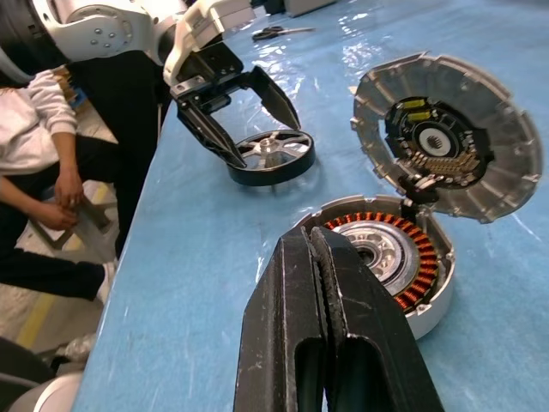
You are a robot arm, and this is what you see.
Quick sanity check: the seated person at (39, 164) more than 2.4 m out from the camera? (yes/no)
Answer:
No.
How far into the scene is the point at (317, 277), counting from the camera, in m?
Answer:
0.073 m.
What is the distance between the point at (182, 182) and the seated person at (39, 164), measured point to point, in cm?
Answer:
97.5 cm.
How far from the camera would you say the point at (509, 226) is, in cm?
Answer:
20.8 cm.
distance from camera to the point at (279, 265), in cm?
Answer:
7.4 cm.
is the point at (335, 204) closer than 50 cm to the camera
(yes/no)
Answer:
Yes.
